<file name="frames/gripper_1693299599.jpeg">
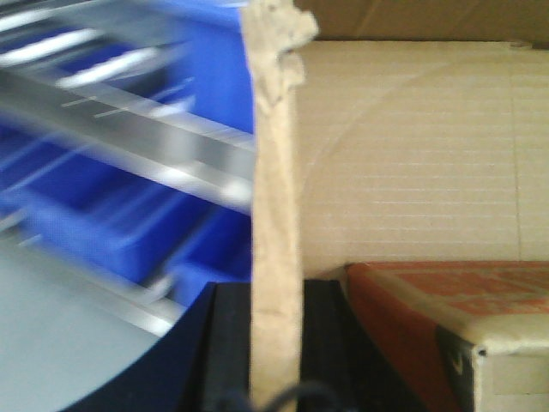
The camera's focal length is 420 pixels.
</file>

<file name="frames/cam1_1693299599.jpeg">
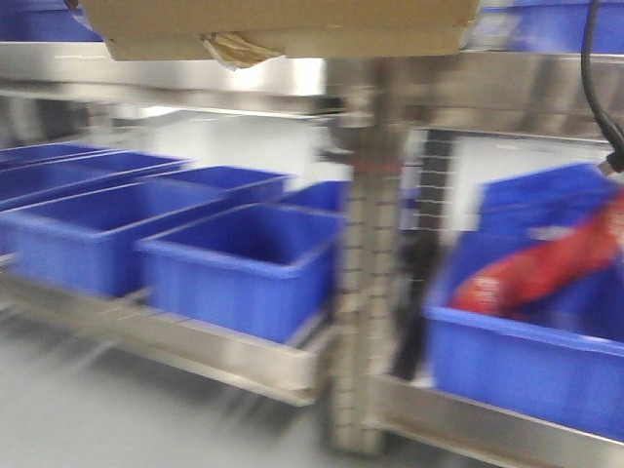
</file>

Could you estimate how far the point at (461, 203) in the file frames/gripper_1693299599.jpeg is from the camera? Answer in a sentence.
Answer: The range from the camera to the point at (461, 203) in the file frames/gripper_1693299599.jpeg is 27 cm.
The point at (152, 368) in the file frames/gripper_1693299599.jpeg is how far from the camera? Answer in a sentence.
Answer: The distance between the lens and the point at (152, 368) in the file frames/gripper_1693299599.jpeg is 7 cm.
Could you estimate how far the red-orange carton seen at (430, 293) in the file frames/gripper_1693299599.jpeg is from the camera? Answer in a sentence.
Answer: Measured from the camera, the red-orange carton seen at (430, 293) in the file frames/gripper_1693299599.jpeg is 13 cm away.
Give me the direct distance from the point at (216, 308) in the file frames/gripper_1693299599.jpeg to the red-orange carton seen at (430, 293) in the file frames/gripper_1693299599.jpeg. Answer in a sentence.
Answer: The distance from the point at (216, 308) in the file frames/gripper_1693299599.jpeg to the red-orange carton seen at (430, 293) in the file frames/gripper_1693299599.jpeg is 7 cm.
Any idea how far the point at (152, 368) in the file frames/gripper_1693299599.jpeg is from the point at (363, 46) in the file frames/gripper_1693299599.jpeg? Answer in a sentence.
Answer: The distance of the point at (152, 368) in the file frames/gripper_1693299599.jpeg from the point at (363, 46) in the file frames/gripper_1693299599.jpeg is about 24 cm.
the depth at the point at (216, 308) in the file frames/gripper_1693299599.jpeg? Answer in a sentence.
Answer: The z-distance from the camera to the point at (216, 308) in the file frames/gripper_1693299599.jpeg is 10 cm.
